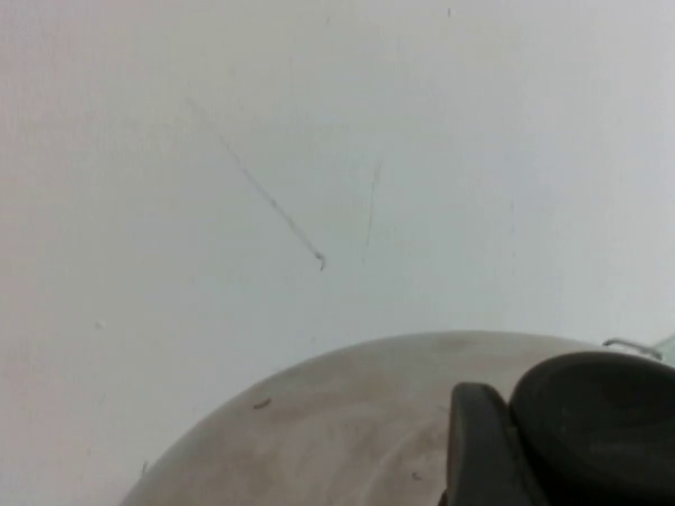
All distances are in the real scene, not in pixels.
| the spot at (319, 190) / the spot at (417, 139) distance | 3.1 in |
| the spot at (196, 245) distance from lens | 13.6 in |
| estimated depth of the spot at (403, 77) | 15.6 in |
